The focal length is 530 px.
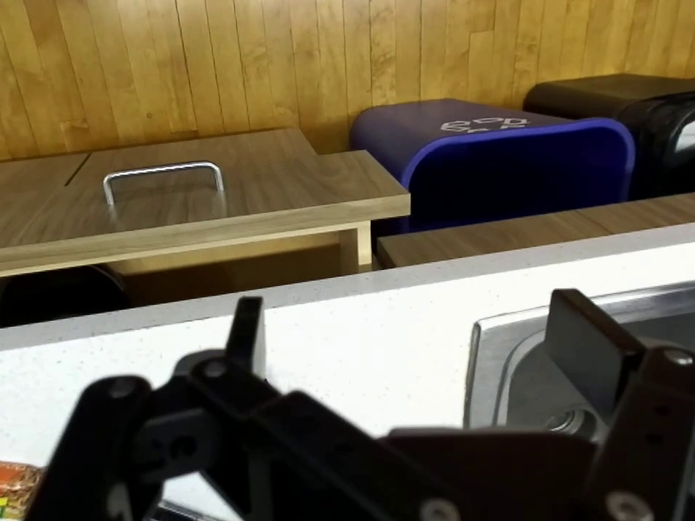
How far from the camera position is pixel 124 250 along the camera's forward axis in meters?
0.425

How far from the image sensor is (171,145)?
3.517 feet

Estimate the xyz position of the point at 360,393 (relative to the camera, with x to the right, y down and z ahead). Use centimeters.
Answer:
(1.1, 12.2, 48.8)

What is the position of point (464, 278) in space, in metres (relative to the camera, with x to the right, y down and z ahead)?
(0.098, 0.015, 0.459)

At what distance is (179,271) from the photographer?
1.831ft

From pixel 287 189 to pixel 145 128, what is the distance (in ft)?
2.592

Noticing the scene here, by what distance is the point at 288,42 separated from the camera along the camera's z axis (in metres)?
1.135

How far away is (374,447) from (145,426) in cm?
4.7

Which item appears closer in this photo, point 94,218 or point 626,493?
point 626,493

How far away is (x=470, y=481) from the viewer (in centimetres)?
8.6

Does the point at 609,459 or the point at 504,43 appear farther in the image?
the point at 504,43

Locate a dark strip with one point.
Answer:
[183, 513]

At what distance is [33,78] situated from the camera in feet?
3.432

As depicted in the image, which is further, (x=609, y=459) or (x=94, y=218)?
(x=94, y=218)

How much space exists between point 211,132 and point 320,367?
2.801 feet

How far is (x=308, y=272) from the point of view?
23.41 inches

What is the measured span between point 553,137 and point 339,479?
993mm

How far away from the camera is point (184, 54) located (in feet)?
3.595
